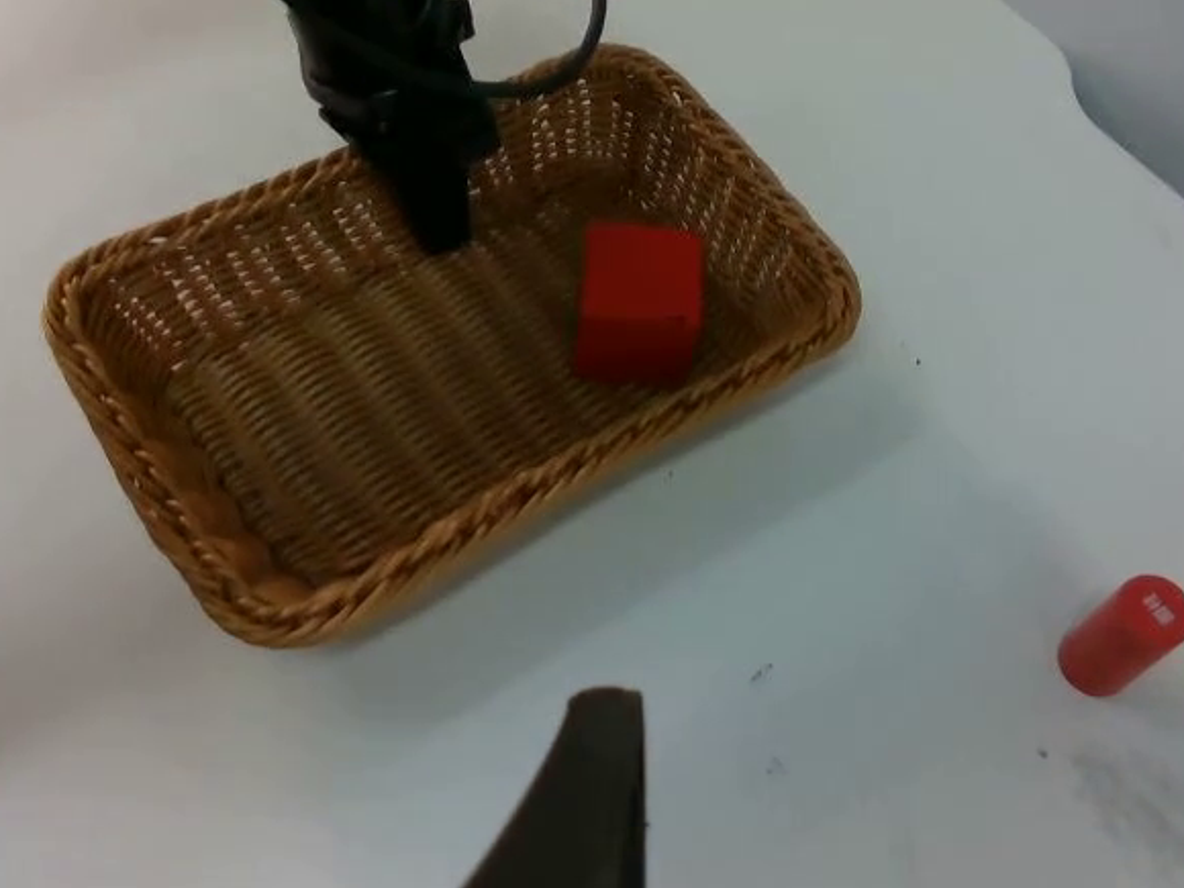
I'm curious how wide the block at pixel (642,270) is. Use centimetres. Tell me briefly. Best guess: 4.9cm.
How broad is the cylinder at pixel (1142,621) (centimetres)? Tell me briefly. 2.7cm
If you measured straight from the basket at pixel (329,407) to the cylinder at pixel (1142,621) with a ruler, what would you get (centimetres)? Tell me briefly. Around 32.9cm.
Depth-wise, which is further back, the basket or the cylinder at pixel (1142,621)? Tell me briefly. The basket is further.
